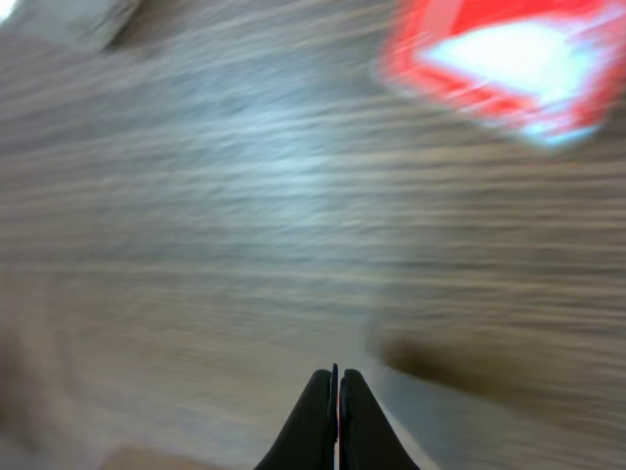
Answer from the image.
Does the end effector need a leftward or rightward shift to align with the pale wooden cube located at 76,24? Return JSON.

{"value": "left"}

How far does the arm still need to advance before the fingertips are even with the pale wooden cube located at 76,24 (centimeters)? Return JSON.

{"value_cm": 5.8}

